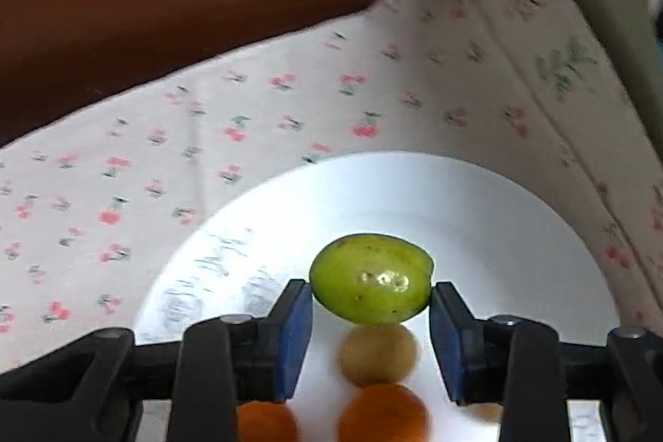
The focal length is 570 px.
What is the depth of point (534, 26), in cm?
24.2
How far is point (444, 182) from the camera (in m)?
0.26
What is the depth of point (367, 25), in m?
0.35
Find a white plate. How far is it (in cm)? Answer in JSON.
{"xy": [509, 252], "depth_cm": 23.2}
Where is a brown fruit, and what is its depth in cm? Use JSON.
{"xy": [376, 355], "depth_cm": 19.8}
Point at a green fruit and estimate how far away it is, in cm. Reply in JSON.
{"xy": [368, 279], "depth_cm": 14.2}
